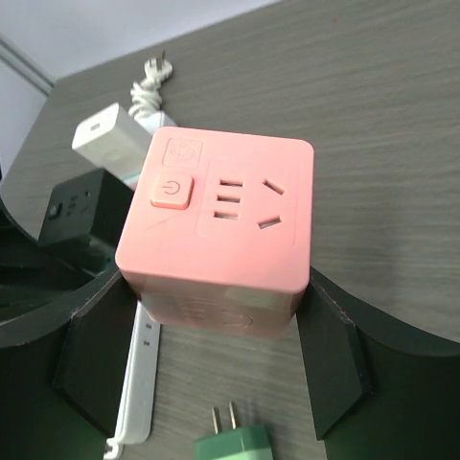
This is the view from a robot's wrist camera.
(1) Let's figure out how wide the pink outlet is.
Solution: 5.6 centimetres.
(2) How far back from the lens is the pink outlet?
Solution: 10.9 centimetres.
(3) i need the depth for the plug @ (242, 443)
Solution: 20.5 centimetres.
